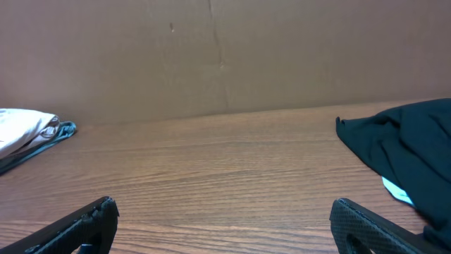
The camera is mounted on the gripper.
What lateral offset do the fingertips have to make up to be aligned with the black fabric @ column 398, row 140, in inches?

11.8 in right

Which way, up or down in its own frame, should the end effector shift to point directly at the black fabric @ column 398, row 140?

Down

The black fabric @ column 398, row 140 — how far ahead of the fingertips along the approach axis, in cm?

About 27.6 cm

